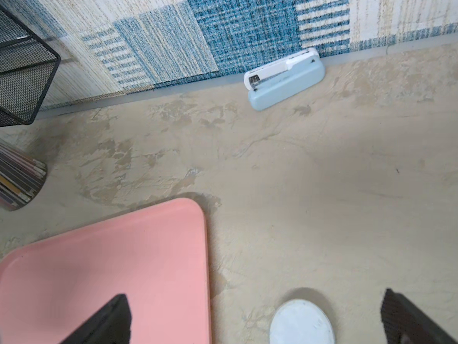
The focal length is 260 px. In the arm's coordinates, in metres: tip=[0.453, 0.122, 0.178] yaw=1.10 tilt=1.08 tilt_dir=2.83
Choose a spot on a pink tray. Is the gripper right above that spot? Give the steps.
Pink tray: pixel (140, 254)
Where the gripper would land: (309, 335)
Error right in the image: about -0.189 m
Error up in the image: about 0.076 m
Image right, in the arm's axes = (cos(yaw), sin(yaw)) = (cos(1.10), sin(1.10)) = (0.454, 0.891)
Image up, in the arm's axes = (-sin(yaw), cos(yaw)) = (-0.891, 0.454)
Move = error right * image right + error up * image up = -0.189 * (0.454, 0.891) + 0.076 * (-0.891, 0.454) = (-0.154, -0.134) m
New position = tip + move = (0.453, 0.122) + (-0.154, -0.134) = (0.299, -0.012) m
Distance to move = sqrt((-0.154)^2 + (-0.134)^2) = 0.204 m
Lined up (within 0.02 m)? 0.204 >= 0.02, so no
